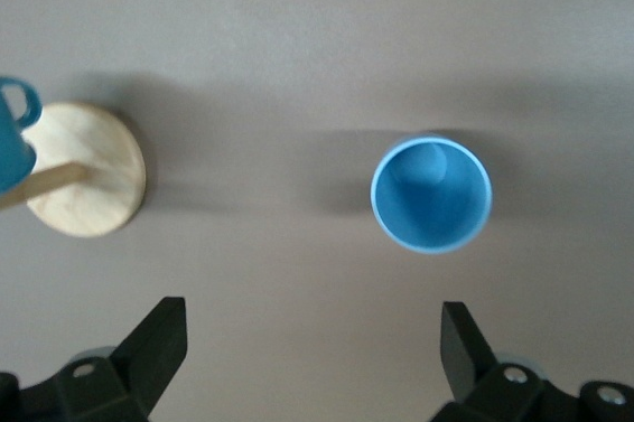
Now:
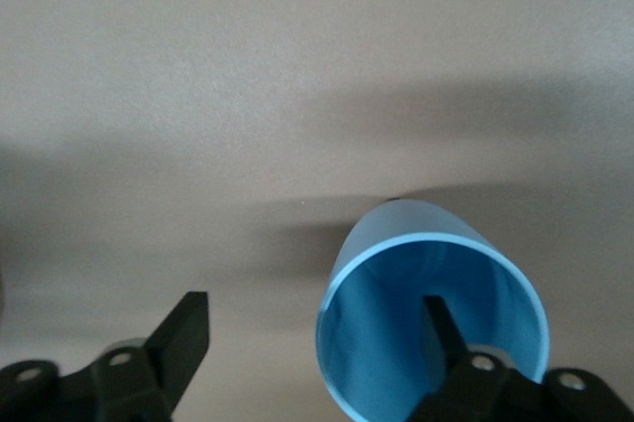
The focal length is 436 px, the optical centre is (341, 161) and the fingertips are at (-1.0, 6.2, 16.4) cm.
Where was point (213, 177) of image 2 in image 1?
[301, 111]
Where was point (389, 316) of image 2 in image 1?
[408, 202]
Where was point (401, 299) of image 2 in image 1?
[416, 196]
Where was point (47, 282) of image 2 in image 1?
[186, 173]
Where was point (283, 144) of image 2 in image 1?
[348, 94]
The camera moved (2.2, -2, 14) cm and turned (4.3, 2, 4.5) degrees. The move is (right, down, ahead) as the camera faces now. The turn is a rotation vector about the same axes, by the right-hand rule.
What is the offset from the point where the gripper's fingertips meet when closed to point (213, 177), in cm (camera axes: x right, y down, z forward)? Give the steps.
Match in image 1: (301, 111)
Lens distortion: small
Corrected for the turn = (301, 111) rotated by (-4.3, -2, -4.5) degrees = (283, 148)
Shift in x = 283 - 213 = 70 px
Pixels from centre = 283 - 341 = -58 px
Depth = (focal length × move right - pixels from centre × move ahead) / shift = (436 × 2.2 - (-58) × 14) / 70 = (959.2 - (-812)) / 70 = 1771.2 / 70 = 25.3 cm
Right of the camera = (x - centre x) × depth / focal length = (213 - 341) × 25.3 / 436 = -7.4 cm
Down from the camera = (y - centre y) × depth / focal length = (177 - 161) × 25.3 / 436 = 0.9 cm
Offset = (right, down, depth) - fingertips = (-7.4, 0.9, 25.3) - (-1.0, 6.2, 16.4) = (-6.4, -5.3, 8.9) cm
Would closing now pinch that exact spot? no
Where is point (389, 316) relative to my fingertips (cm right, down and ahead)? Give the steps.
Match in image 1: (408, 202)
Lens distortion: small
Corrected for the turn = (408, 202) rotated by (-4.3, -2, -4.5) degrees = (397, 230)
Shift in y = 230 - 316 = -86 px
Pixels from centre = 230 - 161 = 69 px
Depth = (focal length × move down - pixels from centre × move ahead) / shift = (436 × (-2) - 69 × 14) / (-86) = (-872 - 966) / (-86) = -1838 / (-86) = 21.4 cm
Right of the camera = (x - centre x) × depth / focal length = (389 - 341) × 21.4 / 436 = 2.4 cm
Down from the camera = (y - centre y) × depth / focal length = (316 - 161) × 21.4 / 436 = 7.6 cm
Offset = (right, down, depth) - fingertips = (2.4, 7.6, 21.4) - (-1.0, 6.2, 16.4) = (3.4, 1.4, 5.0) cm
Would closing now pinch that exact spot? no
